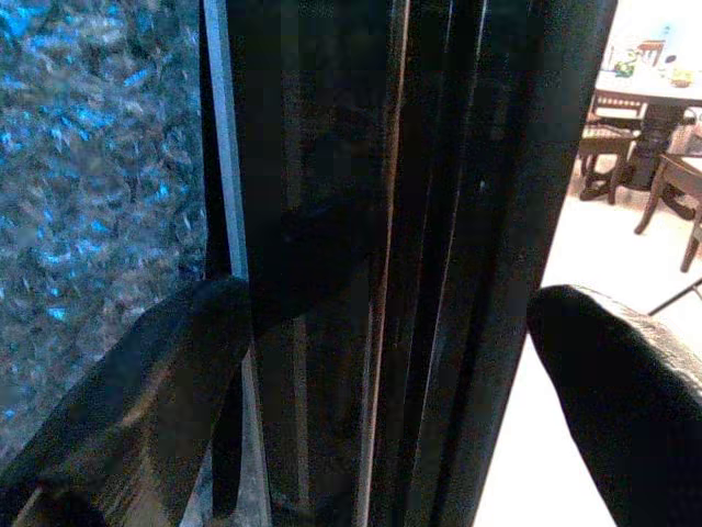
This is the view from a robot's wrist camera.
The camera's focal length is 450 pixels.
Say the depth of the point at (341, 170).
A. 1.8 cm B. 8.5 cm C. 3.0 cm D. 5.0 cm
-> B. 8.5 cm
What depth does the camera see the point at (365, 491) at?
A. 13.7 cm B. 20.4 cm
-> A. 13.7 cm
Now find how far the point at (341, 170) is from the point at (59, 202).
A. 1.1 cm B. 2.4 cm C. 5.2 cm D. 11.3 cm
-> C. 5.2 cm
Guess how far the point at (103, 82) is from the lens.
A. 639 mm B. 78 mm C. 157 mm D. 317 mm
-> B. 78 mm
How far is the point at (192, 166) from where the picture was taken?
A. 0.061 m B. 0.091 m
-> B. 0.091 m
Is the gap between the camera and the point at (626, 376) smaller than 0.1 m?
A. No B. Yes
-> B. Yes
